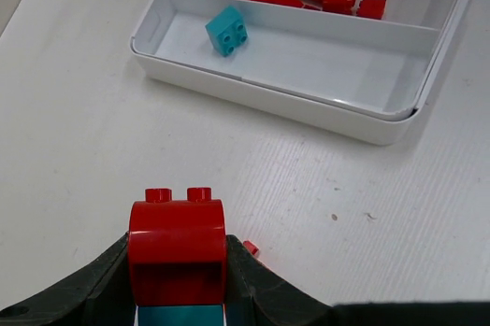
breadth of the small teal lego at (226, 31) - 3.6 cm
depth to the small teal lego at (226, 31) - 34.3 cm
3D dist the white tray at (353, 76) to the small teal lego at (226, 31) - 12.3 cm
